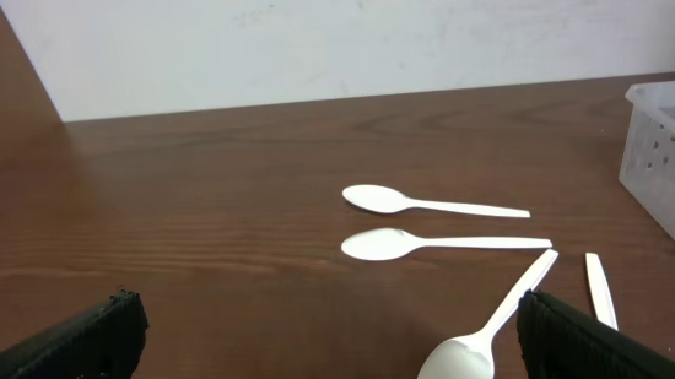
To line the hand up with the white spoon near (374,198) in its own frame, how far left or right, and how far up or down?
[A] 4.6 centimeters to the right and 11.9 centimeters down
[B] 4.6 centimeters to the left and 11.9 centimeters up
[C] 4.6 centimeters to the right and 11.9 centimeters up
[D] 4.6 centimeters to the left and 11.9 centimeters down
A
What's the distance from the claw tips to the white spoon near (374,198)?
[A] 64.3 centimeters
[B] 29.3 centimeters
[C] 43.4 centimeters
B
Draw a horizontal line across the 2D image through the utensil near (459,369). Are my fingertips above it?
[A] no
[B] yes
B
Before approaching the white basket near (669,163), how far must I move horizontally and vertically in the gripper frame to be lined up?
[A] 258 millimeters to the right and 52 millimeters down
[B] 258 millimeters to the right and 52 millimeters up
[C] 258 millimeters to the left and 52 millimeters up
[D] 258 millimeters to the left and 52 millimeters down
A
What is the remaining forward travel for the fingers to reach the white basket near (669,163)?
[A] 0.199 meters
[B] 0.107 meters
A
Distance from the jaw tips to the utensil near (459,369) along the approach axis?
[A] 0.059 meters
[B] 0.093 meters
B
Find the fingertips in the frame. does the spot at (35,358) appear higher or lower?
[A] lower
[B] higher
A
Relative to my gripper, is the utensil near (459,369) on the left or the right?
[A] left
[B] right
B
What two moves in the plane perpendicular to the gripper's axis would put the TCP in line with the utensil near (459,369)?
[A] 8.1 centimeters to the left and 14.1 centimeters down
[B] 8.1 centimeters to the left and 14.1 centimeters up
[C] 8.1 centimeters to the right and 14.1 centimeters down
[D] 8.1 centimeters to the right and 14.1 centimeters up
C
